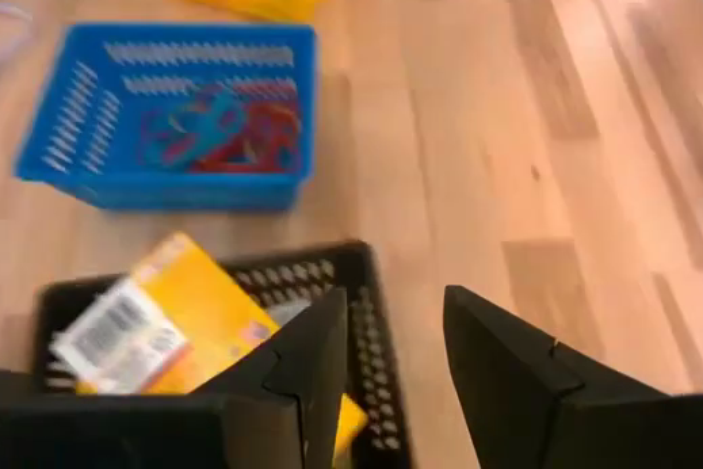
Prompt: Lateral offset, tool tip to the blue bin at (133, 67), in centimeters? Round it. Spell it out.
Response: sixteen centimetres left

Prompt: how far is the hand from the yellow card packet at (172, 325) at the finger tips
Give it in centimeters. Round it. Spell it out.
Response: twelve centimetres

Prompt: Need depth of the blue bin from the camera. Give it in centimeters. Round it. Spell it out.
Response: twenty-nine centimetres

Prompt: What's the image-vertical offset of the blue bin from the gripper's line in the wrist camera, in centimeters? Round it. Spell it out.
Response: six centimetres up

